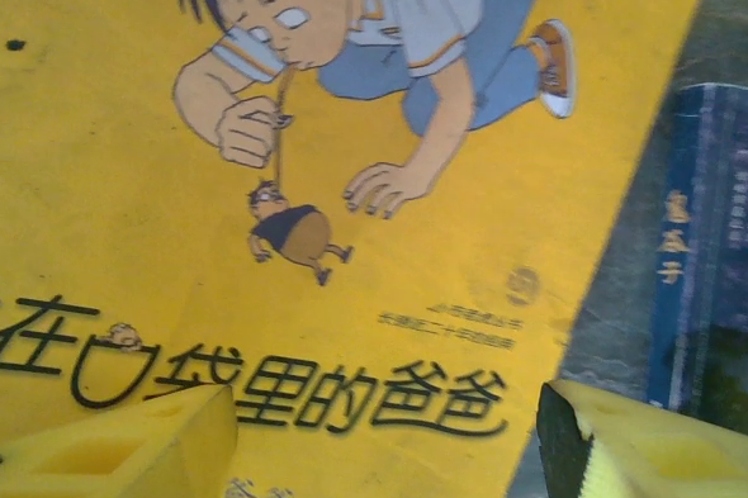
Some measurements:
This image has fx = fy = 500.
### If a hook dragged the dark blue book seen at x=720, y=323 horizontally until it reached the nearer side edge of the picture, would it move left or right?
Right

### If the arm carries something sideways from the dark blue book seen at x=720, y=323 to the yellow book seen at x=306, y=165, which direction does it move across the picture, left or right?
Left

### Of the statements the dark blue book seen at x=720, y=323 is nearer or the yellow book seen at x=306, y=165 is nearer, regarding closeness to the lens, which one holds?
The yellow book is nearer

